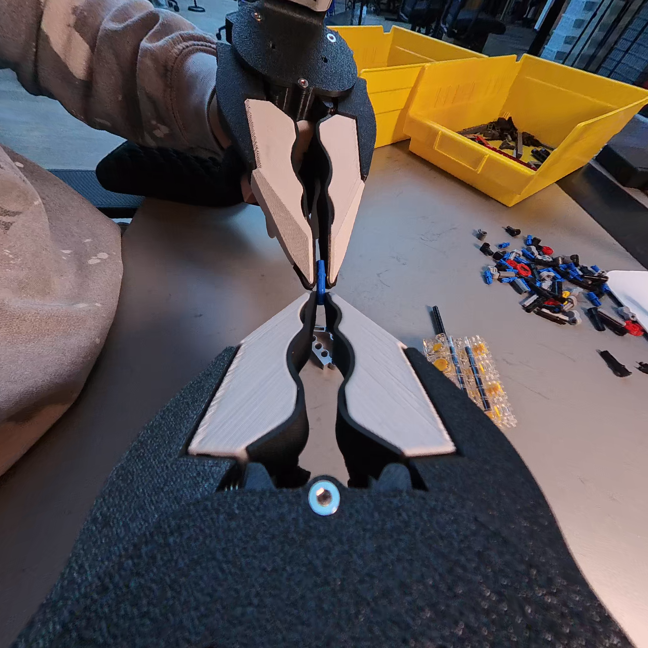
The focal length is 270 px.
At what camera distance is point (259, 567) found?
0.043 meters

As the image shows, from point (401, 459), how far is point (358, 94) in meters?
0.202

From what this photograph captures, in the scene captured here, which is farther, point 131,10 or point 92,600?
point 131,10

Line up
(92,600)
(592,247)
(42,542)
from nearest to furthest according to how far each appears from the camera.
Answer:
(92,600) < (42,542) < (592,247)

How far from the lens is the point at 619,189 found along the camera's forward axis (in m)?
0.438

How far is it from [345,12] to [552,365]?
4.842 metres

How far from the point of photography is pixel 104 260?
222 mm

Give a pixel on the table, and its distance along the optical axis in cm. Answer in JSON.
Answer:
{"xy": [403, 224], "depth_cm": 32.7}

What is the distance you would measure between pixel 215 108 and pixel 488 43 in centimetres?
523.1

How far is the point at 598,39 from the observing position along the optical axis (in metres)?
3.664

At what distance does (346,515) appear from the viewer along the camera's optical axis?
4.9cm

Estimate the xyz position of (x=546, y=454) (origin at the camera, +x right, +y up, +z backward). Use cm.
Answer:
(15.2, -8.9, -18.6)

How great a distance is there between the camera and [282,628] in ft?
0.124

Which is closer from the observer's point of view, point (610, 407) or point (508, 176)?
point (610, 407)

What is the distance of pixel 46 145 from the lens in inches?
64.34

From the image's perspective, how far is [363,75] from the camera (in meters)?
0.323

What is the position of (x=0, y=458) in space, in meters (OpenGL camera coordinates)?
(-0.167, -0.070, -0.141)

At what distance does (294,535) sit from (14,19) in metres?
0.378
